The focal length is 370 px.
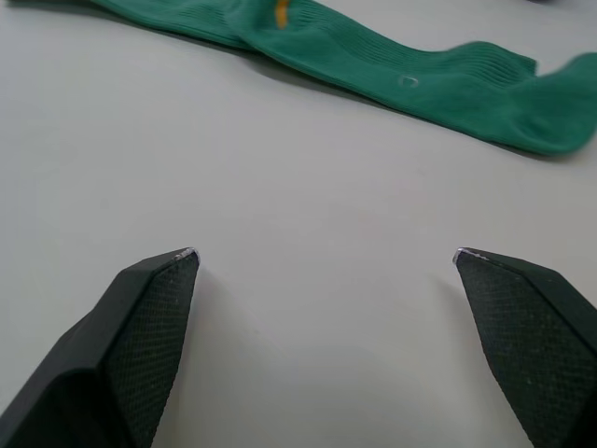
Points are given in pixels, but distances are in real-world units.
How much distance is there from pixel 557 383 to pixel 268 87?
0.164m

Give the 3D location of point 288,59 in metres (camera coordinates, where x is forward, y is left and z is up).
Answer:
(0.181, 0.004, 0.082)

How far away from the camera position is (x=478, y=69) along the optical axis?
194 mm

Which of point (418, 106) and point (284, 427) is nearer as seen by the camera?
point (284, 427)

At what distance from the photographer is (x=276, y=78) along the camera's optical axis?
18.8 centimetres

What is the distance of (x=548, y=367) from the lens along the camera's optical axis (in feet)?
0.213

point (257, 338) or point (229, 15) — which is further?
point (229, 15)

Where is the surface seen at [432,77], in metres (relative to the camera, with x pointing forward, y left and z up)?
(0.184, -0.069, 0.075)

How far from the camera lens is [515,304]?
0.074 meters

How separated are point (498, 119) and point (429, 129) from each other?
0.034 metres

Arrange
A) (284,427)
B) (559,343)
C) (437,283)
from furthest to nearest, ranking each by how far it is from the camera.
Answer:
(437,283) > (284,427) > (559,343)

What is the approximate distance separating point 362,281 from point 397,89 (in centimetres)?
11.5

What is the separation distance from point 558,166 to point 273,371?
16.6 centimetres

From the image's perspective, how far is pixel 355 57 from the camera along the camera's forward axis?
0.192 meters

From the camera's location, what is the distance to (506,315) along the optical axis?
3.07 inches

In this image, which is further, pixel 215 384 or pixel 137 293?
pixel 215 384

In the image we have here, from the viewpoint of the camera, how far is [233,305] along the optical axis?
10.3 cm

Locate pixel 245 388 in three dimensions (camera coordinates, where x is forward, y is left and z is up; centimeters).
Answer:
(8.9, 1.3, -4.0)

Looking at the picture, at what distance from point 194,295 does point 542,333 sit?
0.273 feet

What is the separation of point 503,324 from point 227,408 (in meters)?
0.065

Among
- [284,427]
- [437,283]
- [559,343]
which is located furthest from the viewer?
[437,283]

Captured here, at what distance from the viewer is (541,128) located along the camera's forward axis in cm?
17.5

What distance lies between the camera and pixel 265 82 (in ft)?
0.605
